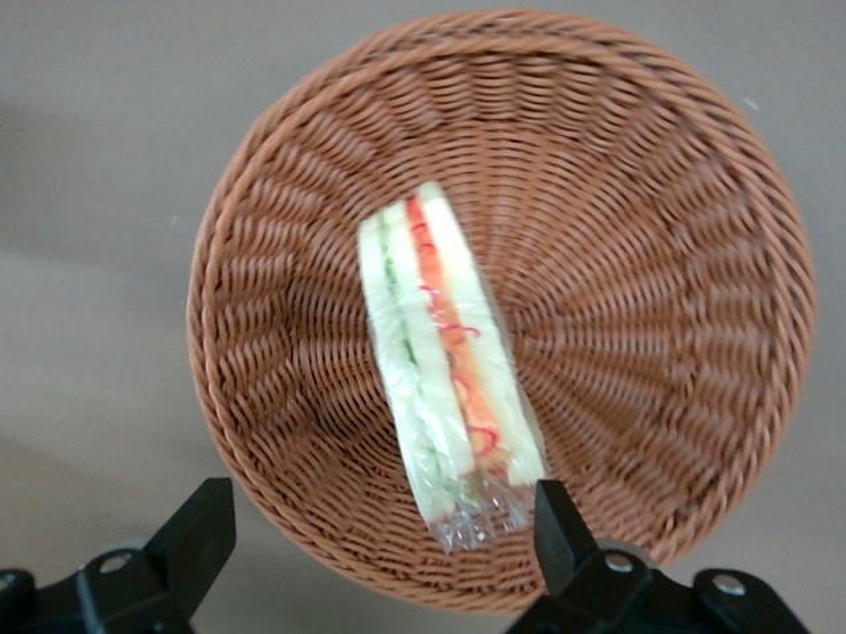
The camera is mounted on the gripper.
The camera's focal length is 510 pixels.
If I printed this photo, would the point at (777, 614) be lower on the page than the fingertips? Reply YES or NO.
YES
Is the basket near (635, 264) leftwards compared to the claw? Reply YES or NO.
NO
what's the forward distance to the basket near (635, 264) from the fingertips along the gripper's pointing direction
11.9 centimetres
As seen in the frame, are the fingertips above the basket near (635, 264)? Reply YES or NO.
NO
